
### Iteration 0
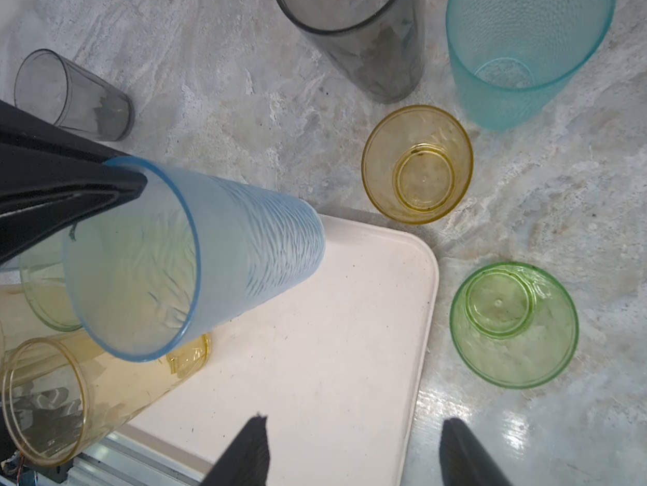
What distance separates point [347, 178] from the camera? about 33.2 centimeters

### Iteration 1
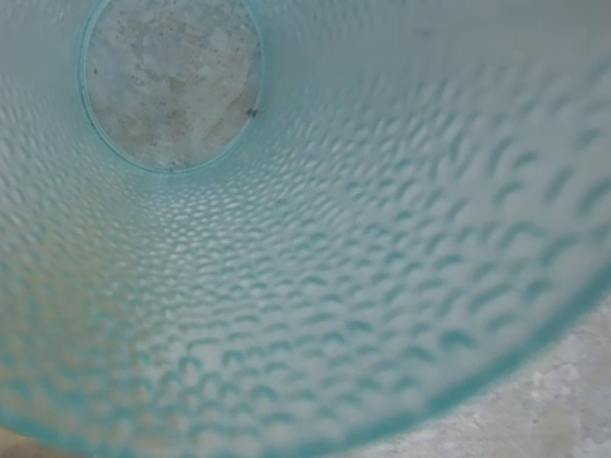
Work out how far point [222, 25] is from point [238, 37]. about 0.6 centimeters
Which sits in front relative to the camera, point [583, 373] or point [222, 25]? point [222, 25]
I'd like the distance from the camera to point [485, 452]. about 19.5 centimeters

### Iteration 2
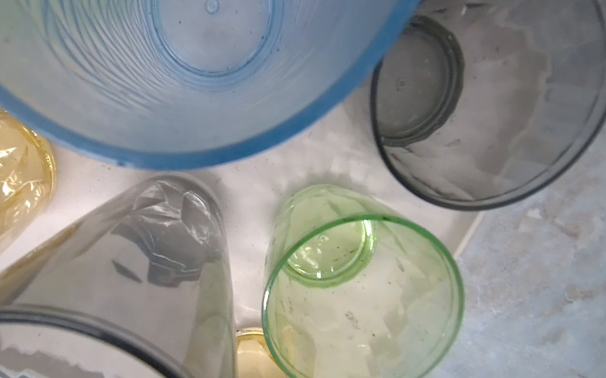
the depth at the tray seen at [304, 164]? about 21.0 centimeters
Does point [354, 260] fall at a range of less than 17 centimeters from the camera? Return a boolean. false
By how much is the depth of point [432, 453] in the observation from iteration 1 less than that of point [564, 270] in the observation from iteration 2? 6.1 centimeters
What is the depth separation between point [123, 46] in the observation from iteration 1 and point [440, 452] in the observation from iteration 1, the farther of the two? about 5.2 centimeters
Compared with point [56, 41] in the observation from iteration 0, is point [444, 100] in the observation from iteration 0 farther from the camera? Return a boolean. false
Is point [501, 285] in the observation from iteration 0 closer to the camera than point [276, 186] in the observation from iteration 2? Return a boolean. false
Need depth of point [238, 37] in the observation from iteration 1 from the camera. about 14.7 centimeters
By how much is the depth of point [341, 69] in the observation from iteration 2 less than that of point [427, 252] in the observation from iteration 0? 23.3 centimeters
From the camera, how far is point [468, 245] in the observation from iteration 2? about 23.9 centimeters
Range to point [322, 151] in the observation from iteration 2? about 20.9 centimeters
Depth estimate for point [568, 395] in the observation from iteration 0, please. about 26.3 centimeters
